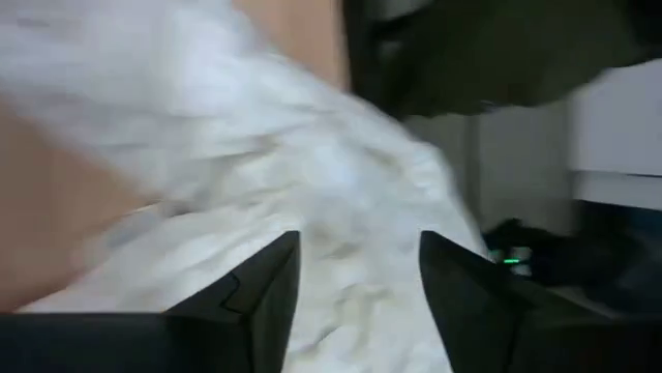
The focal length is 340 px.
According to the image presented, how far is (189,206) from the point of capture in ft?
0.765

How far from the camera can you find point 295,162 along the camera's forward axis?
11.61 inches

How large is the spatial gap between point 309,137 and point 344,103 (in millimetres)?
53

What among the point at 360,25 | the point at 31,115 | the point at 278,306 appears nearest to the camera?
the point at 278,306

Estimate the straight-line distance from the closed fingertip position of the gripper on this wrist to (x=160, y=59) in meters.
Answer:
0.164

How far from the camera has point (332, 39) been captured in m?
0.308

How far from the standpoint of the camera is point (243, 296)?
64 millimetres

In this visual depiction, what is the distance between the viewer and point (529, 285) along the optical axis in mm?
69

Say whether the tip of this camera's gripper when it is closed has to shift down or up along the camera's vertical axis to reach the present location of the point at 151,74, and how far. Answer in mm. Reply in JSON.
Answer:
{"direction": "up", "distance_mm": 85}

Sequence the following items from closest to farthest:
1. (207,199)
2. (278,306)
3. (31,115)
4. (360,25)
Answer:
(278,306)
(31,115)
(207,199)
(360,25)

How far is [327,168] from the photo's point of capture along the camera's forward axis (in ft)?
1.040

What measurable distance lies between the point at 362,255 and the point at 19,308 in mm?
262

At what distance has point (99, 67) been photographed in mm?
178

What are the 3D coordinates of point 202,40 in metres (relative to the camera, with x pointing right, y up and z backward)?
(-0.078, 0.088, -0.197)

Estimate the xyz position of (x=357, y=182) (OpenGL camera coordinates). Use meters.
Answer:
(0.024, 0.007, -0.338)

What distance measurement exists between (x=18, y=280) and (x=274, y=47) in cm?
22.5

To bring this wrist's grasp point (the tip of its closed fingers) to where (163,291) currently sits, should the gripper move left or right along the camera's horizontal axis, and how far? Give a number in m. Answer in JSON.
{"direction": "left", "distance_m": 0.108}

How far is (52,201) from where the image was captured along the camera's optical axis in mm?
191

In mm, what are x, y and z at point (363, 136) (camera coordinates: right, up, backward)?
(30, 53, -334)

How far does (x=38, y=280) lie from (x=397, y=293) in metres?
0.298

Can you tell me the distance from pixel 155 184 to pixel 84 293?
74mm

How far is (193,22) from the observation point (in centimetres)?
19.7

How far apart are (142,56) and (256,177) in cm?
11.7

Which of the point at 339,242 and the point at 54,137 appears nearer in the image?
the point at 54,137

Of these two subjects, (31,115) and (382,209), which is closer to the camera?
(31,115)

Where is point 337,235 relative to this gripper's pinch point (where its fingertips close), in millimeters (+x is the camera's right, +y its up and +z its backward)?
(-6, -26, -220)

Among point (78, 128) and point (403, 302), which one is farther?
point (403, 302)
